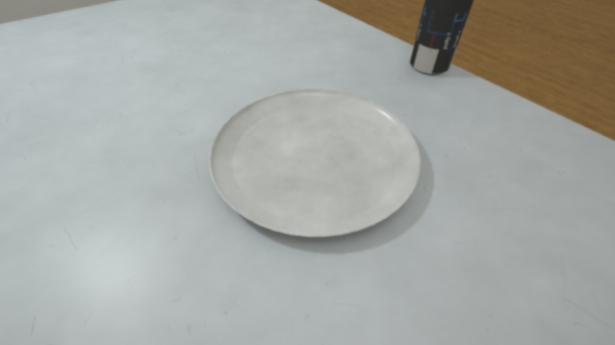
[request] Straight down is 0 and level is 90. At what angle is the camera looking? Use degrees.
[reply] 42
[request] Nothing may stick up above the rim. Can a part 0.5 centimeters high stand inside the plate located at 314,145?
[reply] yes
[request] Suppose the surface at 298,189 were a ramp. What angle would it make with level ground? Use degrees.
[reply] 0
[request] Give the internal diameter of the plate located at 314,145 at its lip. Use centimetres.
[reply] 19.5
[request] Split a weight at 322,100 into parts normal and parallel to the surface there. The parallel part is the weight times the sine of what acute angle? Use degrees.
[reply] 25
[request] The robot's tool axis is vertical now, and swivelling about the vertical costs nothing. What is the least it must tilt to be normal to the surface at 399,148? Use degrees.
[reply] 23
